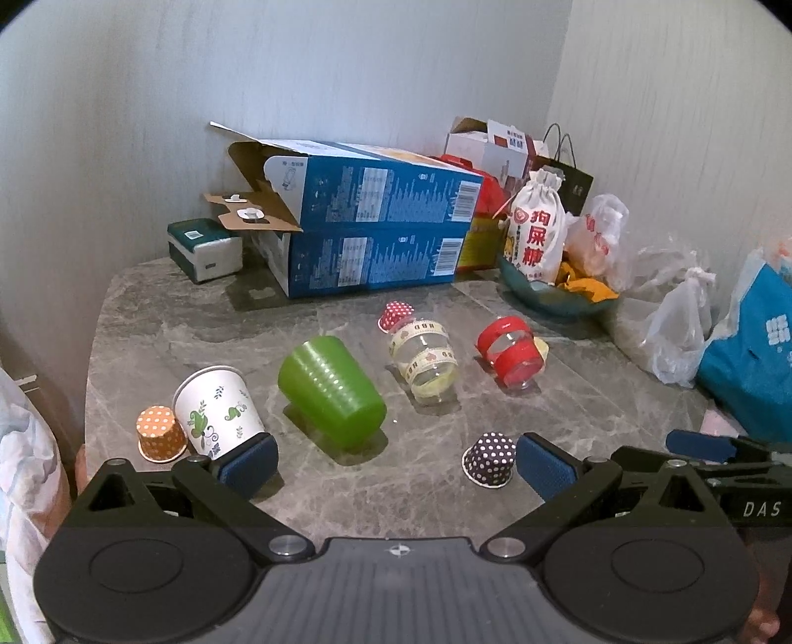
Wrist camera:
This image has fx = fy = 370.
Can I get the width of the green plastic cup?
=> Around 63 millimetres.
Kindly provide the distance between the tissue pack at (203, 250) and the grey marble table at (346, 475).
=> Around 399 millimetres.
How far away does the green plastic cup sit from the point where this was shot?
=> Around 295 millimetres.
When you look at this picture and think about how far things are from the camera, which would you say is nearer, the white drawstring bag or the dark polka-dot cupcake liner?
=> The dark polka-dot cupcake liner.
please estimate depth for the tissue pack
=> Around 483 millimetres.
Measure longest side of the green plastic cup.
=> Around 101 millimetres.
